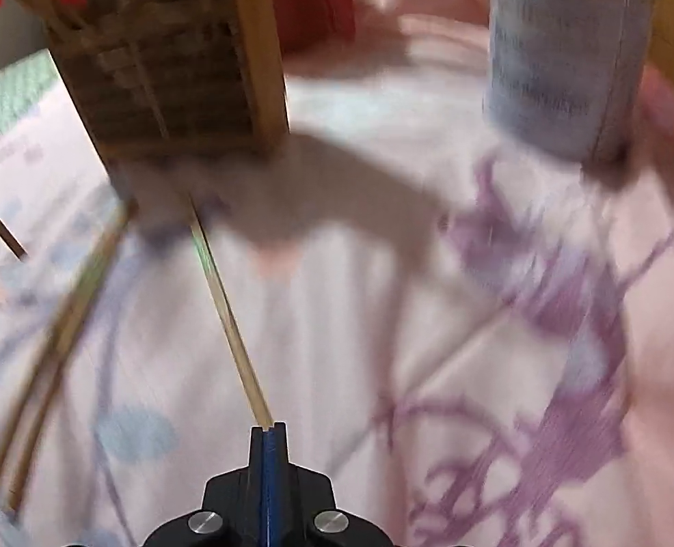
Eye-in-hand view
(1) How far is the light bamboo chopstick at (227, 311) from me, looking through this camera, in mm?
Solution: 198 mm or so.
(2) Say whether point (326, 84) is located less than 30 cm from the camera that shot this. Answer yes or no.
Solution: no
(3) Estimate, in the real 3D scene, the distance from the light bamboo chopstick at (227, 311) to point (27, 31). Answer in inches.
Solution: Looks like 124.6 in.
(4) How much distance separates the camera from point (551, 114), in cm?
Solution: It's about 25.4 cm away.
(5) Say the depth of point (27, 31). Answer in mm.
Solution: The camera is 1947 mm from point (27, 31).
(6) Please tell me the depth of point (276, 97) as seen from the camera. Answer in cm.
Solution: About 27.6 cm.
